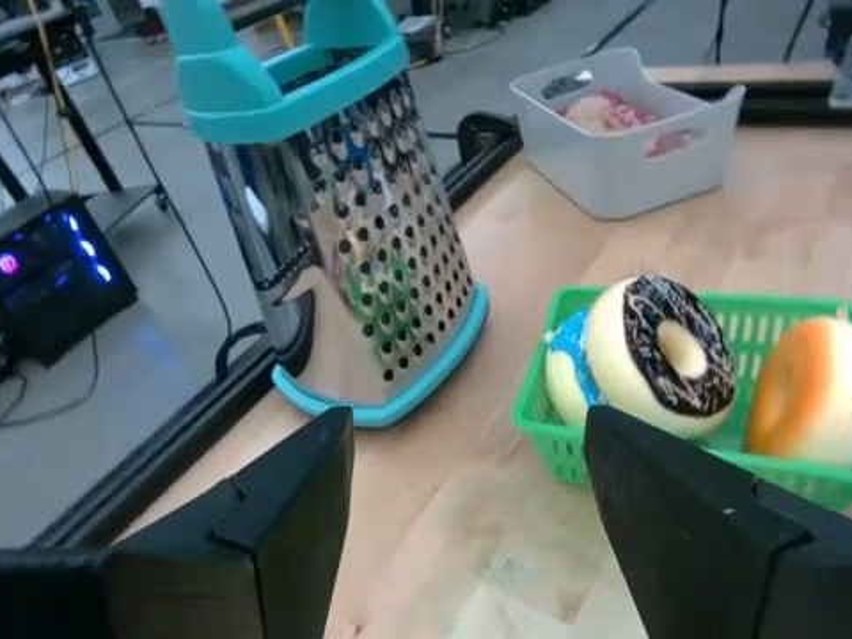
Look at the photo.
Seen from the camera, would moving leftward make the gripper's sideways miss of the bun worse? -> Yes
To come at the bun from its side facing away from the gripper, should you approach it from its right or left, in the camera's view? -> Right
